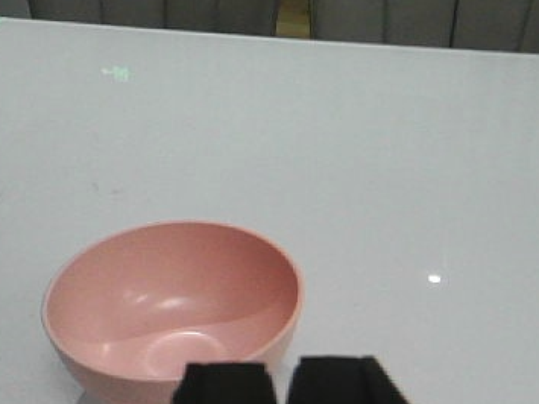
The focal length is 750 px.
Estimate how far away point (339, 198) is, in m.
0.581
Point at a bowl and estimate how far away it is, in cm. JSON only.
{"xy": [173, 304], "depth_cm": 44.3}
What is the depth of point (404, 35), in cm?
127.1
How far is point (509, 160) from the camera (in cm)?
63.3
